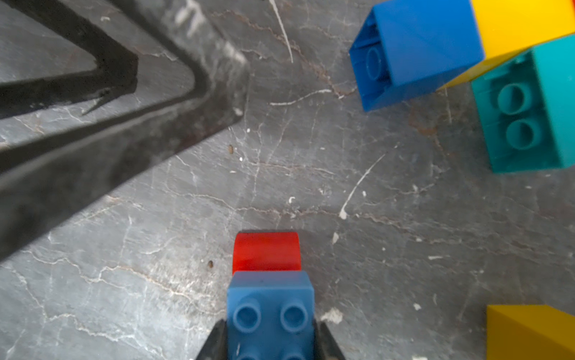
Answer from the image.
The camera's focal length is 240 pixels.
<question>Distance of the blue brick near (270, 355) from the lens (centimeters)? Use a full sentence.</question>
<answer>The z-distance from the camera to the blue brick near (270, 355) is 7.7 centimeters.</answer>
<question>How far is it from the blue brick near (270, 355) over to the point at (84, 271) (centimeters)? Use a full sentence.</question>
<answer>The real-world distance between the blue brick near (270, 355) and the point at (84, 271) is approximately 11.1 centimeters.</answer>
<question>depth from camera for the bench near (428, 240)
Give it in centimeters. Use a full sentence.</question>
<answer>The camera sees the bench near (428, 240) at a depth of 12.9 centimeters.</answer>
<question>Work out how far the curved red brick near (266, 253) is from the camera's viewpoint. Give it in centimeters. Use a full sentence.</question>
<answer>The z-distance from the camera to the curved red brick near (266, 253) is 9.8 centimeters.</answer>
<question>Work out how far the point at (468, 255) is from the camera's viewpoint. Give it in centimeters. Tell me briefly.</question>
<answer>The camera depth at the point at (468, 255) is 13.0 centimeters.</answer>
